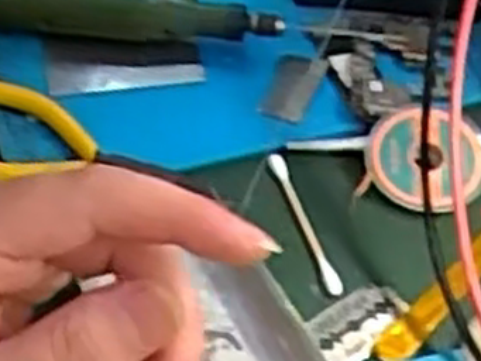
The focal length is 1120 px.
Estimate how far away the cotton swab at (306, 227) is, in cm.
42.1
